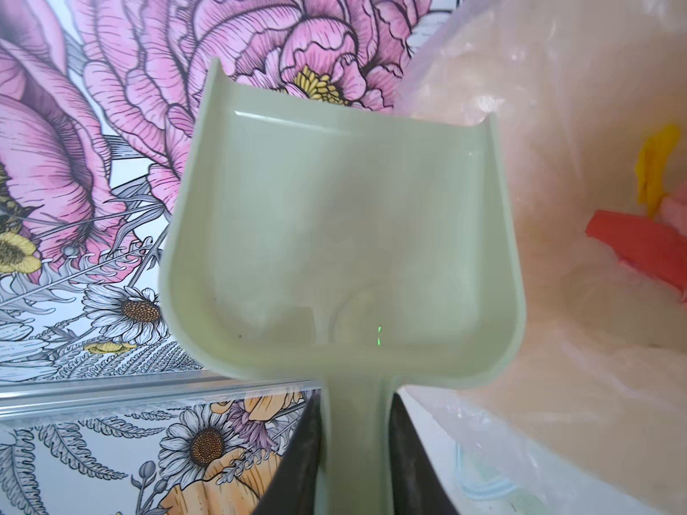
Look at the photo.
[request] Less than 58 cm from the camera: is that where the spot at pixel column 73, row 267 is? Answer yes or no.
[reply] yes
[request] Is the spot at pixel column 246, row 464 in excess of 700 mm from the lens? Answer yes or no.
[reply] no
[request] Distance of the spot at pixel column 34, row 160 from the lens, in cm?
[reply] 27.5 cm
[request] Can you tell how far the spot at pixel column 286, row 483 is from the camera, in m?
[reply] 0.065 m
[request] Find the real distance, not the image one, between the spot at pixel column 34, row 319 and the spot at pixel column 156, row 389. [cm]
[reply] 20.6 cm
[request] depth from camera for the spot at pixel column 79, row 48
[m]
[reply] 0.234 m
